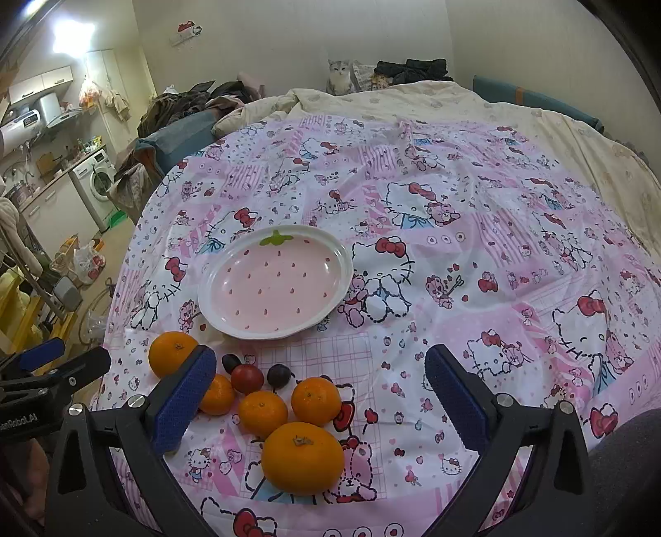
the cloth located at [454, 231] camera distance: 0.323 m
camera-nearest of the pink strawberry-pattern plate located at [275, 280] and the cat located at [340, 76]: the pink strawberry-pattern plate
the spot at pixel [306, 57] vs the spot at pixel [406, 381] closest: the spot at pixel [406, 381]
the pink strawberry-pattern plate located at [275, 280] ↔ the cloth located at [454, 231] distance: 0.260 m
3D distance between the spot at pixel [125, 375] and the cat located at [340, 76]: 1.495 m
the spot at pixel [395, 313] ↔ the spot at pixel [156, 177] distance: 0.611 m
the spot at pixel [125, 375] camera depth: 0.233 m
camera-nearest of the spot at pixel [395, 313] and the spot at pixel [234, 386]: the spot at pixel [234, 386]
